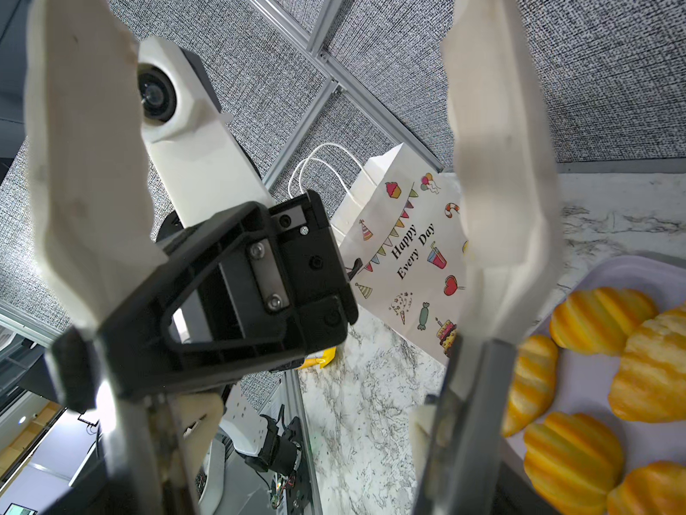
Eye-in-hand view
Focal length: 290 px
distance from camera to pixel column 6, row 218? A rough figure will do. 65 cm
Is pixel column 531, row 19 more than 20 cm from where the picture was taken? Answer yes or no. Yes
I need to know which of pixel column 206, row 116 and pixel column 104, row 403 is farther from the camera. Pixel column 206, row 116
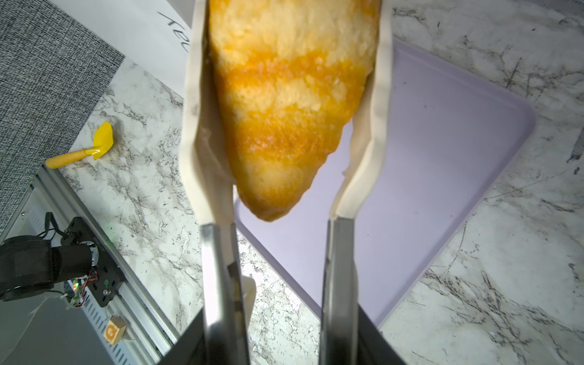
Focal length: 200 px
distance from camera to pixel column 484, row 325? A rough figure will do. 25 cm
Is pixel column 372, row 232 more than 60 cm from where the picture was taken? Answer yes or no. No
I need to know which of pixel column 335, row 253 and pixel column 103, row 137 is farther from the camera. Pixel column 103, row 137
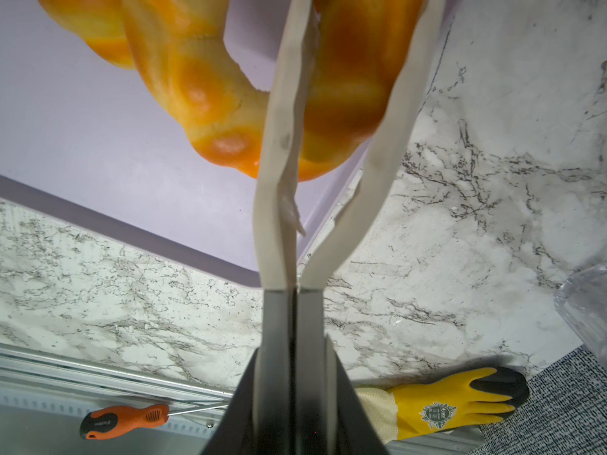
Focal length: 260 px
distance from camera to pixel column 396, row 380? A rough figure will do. 34 cm
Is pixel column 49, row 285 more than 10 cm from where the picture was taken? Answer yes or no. Yes
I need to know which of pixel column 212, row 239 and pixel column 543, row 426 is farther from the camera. Pixel column 543, row 426
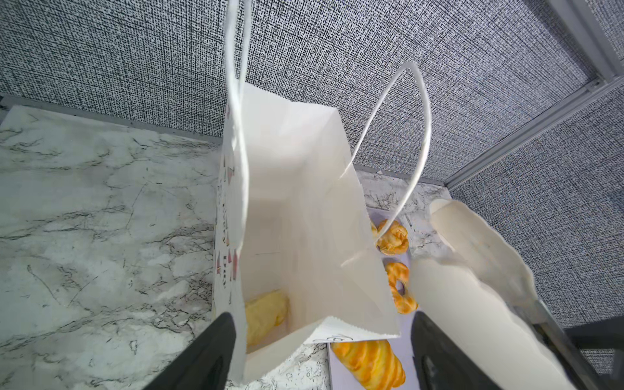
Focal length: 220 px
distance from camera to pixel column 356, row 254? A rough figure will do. 20 cm
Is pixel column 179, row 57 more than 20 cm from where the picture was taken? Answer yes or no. Yes
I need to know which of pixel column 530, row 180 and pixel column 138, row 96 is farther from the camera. Pixel column 530, row 180
